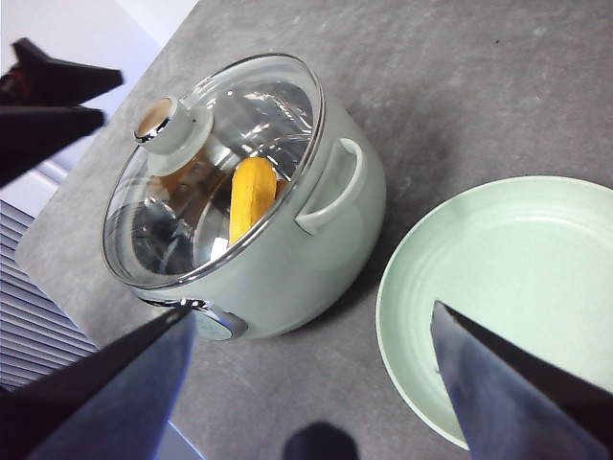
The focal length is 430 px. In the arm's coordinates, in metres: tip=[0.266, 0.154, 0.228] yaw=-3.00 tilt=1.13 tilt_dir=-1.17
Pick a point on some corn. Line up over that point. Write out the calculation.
Corn: pixel (251, 196)
Where the gripper would land: (467, 458)
Offset right in the picture ≈ -0.130 m
Offset up in the picture ≈ 0.212 m
Picture right, in the arm's axes = (cos(yaw), sin(yaw)) = (cos(-3.00), sin(-3.00)) = (-0.990, -0.141)
Picture up, in the arm's axes = (-sin(yaw), cos(yaw)) = (0.141, -0.990)
Move = offset right × picture right + offset up × picture up = -0.130 × (-0.990, -0.141) + 0.212 × (0.141, -0.990) = (0.159, -0.192) m
New position = tip + move = (0.266, 0.154) + (0.159, -0.192) = (0.425, -0.038) m
Distance to move = √(0.159² + (-0.192)²) = 0.249 m
Already lined up (within 0.02 m)? 0.249 ≥ 0.02, so no
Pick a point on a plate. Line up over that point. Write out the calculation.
Plate: pixel (508, 278)
Where the gripper would land: (467, 458)
Offset right in the picture ≈ 0.057 m
Offset up in the picture ≈ 0.112 m
Picture right, in the arm's axes = (cos(yaw), sin(yaw)) = (cos(-3.00), sin(-3.00)) = (-0.990, -0.141)
Picture up, in the arm's axes = (-sin(yaw), cos(yaw)) = (0.141, -0.990)
Move = offset right × picture right + offset up × picture up = 0.057 × (-0.990, -0.141) + 0.112 × (0.141, -0.990) = (-0.041, -0.119) m
New position = tip + move = (0.266, 0.154) + (-0.041, -0.119) = (0.225, 0.035) m
Distance to move = √((-0.041)² + (-0.119)²) = 0.126 m
Already lined up (within 0.02 m)? 0.126 ≥ 0.02, so no
